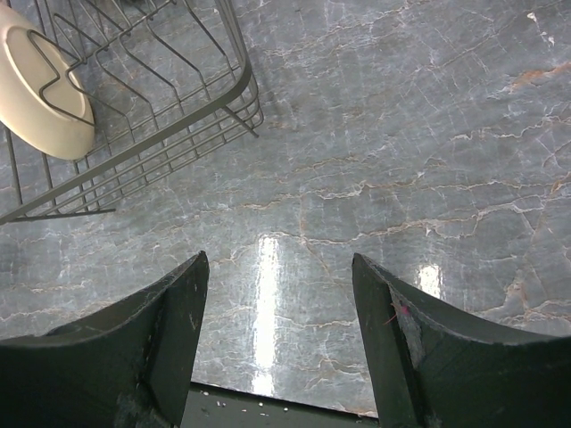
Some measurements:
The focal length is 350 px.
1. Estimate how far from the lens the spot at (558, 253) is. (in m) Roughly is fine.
It's 0.25 meters away.
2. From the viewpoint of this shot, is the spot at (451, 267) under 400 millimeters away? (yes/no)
Yes
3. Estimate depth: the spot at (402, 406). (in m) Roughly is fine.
Roughly 0.09 meters from the viewpoint.
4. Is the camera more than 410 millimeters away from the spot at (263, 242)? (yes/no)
No
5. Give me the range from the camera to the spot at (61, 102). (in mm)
Looks like 321 millimeters.
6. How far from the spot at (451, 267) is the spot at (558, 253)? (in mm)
Straight line: 72 millimeters.
